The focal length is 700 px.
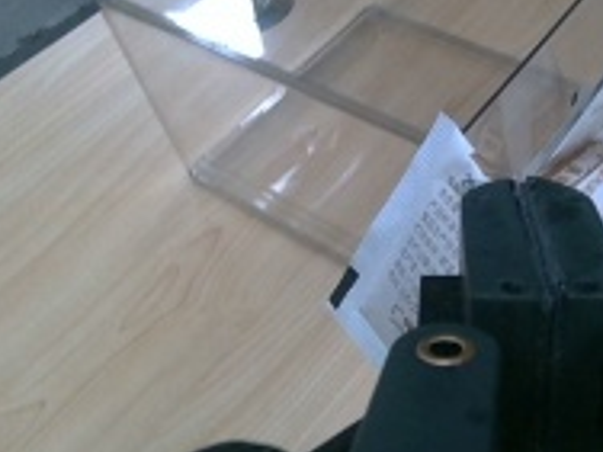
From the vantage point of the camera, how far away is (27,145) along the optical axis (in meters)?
0.402

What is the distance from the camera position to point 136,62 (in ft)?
0.974

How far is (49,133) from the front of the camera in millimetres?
405

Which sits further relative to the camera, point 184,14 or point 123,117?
point 123,117

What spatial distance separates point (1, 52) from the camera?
153.7 cm

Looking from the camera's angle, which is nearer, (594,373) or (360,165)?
(594,373)

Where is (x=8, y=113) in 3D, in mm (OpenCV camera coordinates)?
(-157, -63, 422)

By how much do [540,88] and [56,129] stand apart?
0.280m

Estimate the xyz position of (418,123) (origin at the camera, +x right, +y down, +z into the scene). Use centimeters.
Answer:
(6.1, -5.3, 35.3)

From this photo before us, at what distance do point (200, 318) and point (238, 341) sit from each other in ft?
0.070

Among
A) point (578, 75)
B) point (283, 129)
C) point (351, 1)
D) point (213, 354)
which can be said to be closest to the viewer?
point (578, 75)

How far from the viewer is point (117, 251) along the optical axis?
34.4 centimetres

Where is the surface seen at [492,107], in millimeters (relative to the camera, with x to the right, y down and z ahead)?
(58, -36, 204)

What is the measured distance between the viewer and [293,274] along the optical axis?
314 mm

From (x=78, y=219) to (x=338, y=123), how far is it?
0.183 m

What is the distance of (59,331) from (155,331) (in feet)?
0.139

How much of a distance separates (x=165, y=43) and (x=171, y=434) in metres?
0.147

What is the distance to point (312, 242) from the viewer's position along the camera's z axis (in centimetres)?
32.2

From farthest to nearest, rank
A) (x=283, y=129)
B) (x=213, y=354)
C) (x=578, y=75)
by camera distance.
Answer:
(x=213, y=354), (x=283, y=129), (x=578, y=75)

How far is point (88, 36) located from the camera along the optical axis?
0.452m

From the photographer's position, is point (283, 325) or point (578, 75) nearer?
point (578, 75)

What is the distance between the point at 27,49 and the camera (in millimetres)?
1524

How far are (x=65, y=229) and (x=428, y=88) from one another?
0.191 m
